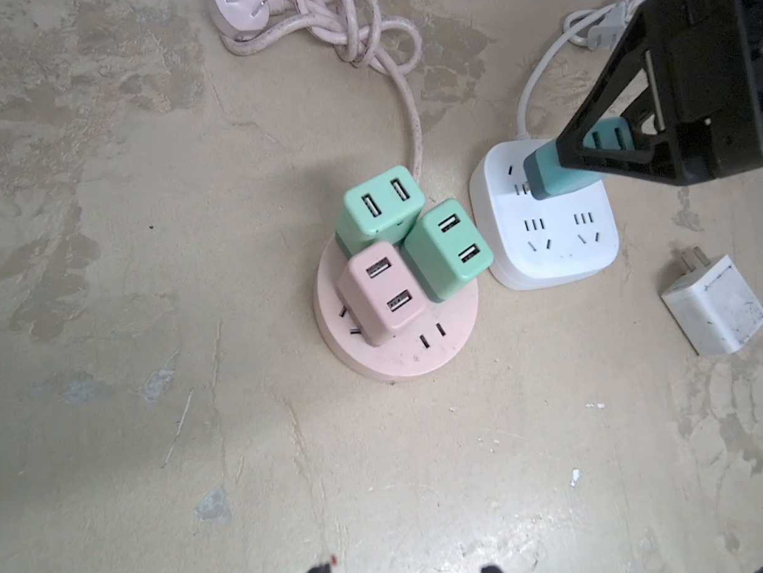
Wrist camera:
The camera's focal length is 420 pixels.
Reading the image from its left edge, does the white power strip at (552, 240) come later than the white plug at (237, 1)? Answer: yes
Dragging the mouse pointer from the white plug to the white power strip in this image, which way would it move, left or right? Answer: right
